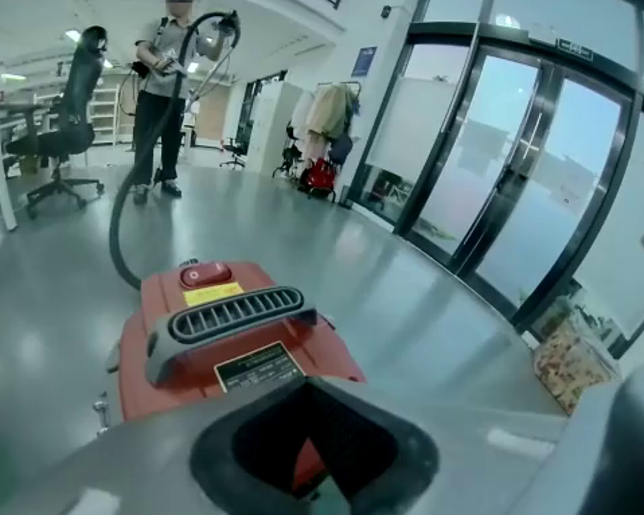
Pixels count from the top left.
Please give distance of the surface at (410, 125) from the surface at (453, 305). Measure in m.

1.96 m

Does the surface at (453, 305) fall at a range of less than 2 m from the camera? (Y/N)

Y

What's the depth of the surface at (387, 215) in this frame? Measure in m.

2.39 m

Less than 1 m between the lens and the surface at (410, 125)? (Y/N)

N

